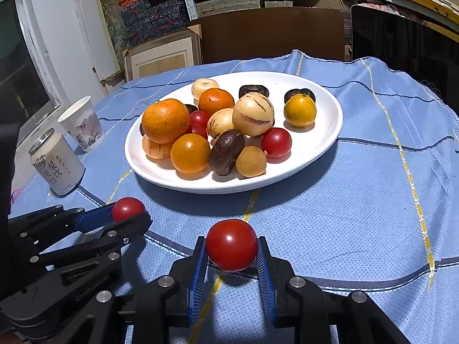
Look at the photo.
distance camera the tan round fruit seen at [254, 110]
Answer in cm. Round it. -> About 16cm.
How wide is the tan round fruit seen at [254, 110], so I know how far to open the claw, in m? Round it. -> About 0.04m.
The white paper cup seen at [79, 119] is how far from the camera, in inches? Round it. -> About 10in.
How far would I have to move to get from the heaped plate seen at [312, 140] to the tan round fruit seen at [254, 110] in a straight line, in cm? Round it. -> About 8cm.
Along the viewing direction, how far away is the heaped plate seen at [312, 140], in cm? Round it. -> About 20cm.
